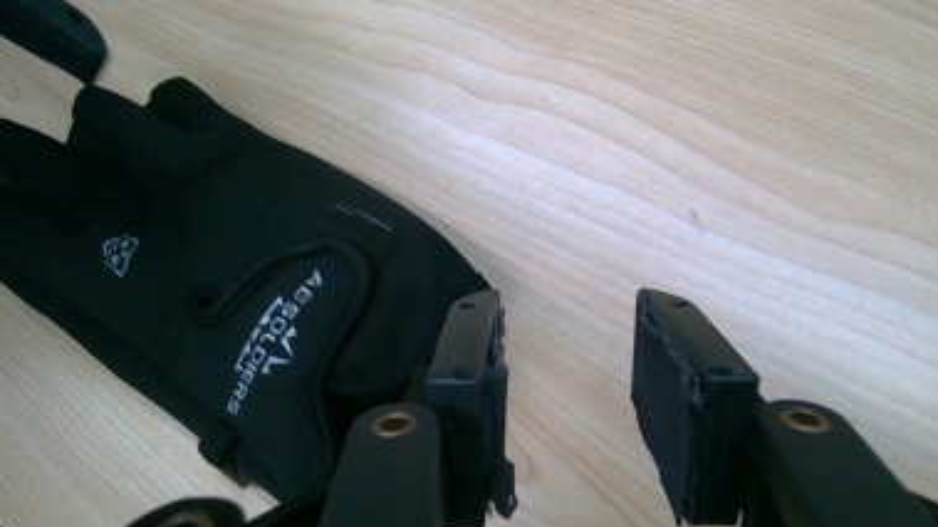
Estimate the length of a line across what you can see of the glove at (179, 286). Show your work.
True size ~ 9.8 cm
Opposite edges: (114, 369), (290, 146)
Size in the image = sqrt((290 - 114)**2 + (369 - 146)**2) = 284 px
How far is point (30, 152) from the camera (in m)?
0.196
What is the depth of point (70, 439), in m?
0.193
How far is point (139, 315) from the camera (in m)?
0.180
